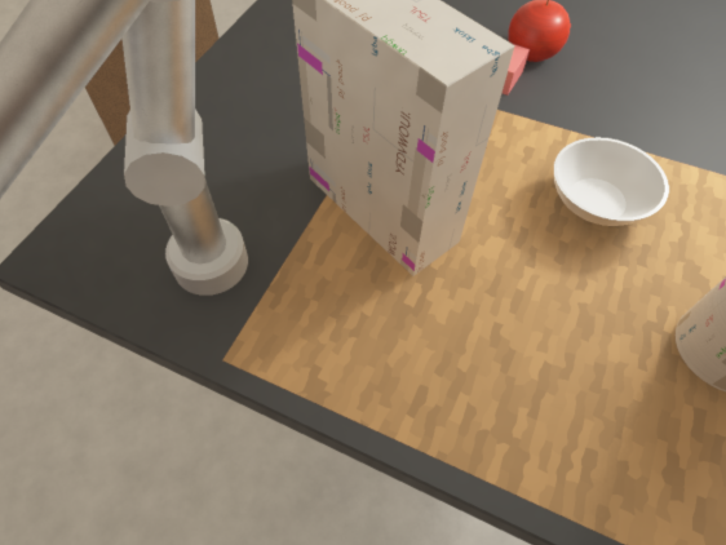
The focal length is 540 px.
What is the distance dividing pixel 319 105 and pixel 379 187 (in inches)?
3.57

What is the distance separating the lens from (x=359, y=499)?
1.251m

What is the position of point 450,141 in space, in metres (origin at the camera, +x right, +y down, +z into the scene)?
(0.062, -0.094, 0.388)

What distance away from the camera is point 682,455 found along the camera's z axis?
1.437 feet

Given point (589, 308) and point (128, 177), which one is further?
point (589, 308)

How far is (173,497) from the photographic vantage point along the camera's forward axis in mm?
1244

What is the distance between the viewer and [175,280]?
20.39 inches

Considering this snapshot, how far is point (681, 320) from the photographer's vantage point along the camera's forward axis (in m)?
0.488

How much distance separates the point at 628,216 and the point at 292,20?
50.8 centimetres

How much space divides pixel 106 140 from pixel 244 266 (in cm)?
162.6

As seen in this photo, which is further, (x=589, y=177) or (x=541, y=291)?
(x=589, y=177)

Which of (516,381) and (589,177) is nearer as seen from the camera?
(516,381)

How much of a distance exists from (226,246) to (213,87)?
276mm

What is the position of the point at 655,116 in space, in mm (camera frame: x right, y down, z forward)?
(345, -184, 649)

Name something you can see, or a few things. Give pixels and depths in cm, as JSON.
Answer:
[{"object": "bowl", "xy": [609, 181], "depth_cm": 58.7}, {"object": "box", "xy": [394, 103], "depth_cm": 38.9}]

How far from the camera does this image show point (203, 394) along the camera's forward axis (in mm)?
1378

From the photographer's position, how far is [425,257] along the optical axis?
512 mm

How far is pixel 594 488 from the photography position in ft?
1.388
